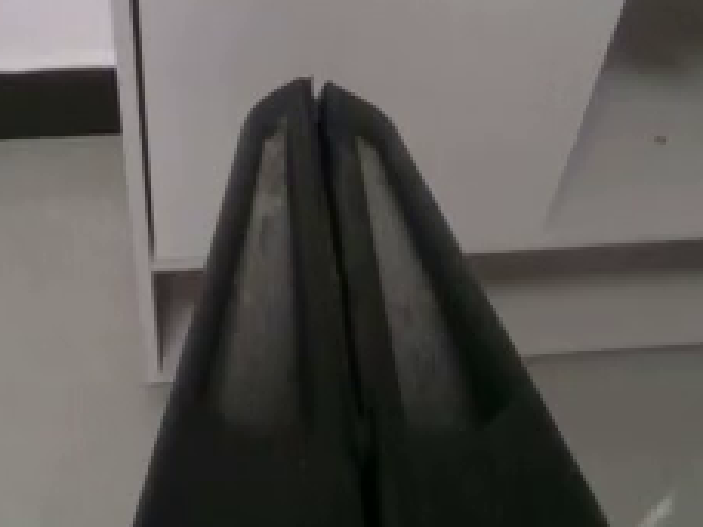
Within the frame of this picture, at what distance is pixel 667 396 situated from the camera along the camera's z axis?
75.9 centimetres

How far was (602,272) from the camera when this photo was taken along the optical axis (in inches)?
30.81

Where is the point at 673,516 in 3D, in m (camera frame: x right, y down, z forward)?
(0.209, 0.164, 0.709)

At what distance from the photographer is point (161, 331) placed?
2.190 ft

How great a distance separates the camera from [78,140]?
31.55 inches

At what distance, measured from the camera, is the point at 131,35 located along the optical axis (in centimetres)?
44.9

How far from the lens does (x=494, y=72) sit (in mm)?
518

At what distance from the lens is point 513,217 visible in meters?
0.615

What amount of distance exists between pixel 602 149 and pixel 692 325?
0.182 m

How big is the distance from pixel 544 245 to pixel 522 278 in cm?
12.6

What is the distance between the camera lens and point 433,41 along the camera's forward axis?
1.624ft

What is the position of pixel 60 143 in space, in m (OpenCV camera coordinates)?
(-0.238, -0.098, 0.797)

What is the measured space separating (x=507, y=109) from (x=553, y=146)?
0.145 ft

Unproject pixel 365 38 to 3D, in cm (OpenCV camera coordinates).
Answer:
(0.6, -10.9, 48.5)

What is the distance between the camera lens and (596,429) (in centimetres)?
73.6
